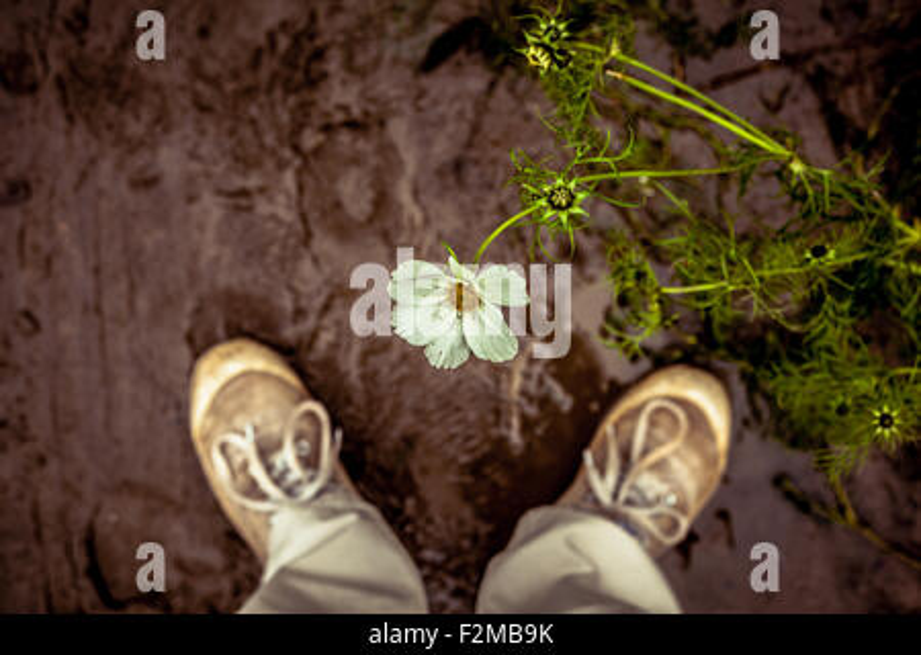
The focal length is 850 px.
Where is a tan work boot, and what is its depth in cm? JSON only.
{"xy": [260, 437], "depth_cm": 83.1}
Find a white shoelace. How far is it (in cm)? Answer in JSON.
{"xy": [637, 479], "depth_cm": 80.6}
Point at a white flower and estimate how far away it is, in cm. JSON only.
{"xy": [457, 310], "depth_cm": 43.9}
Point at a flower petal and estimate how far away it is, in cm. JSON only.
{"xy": [424, 322], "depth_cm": 43.7}
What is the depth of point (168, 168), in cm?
79.0
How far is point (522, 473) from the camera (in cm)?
79.2
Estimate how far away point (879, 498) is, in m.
0.784
